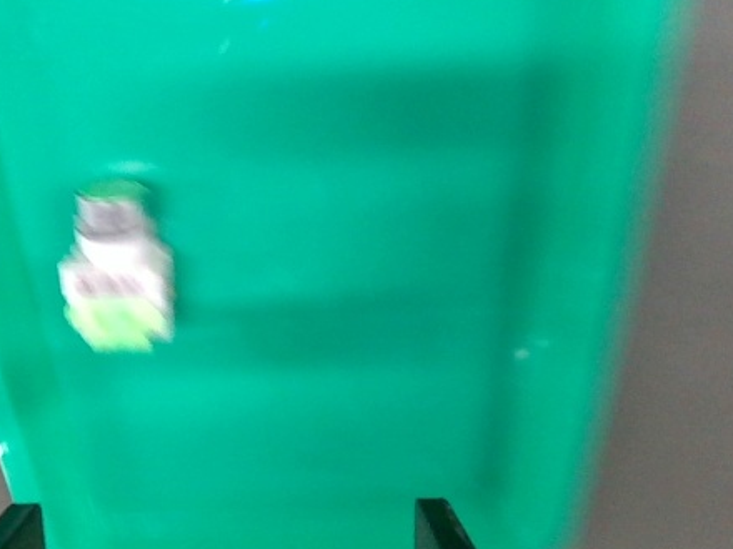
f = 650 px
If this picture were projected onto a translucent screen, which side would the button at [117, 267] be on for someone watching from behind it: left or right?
Right.
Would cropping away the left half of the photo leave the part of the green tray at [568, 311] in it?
Yes.
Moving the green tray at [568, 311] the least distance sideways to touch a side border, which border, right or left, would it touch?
Right.
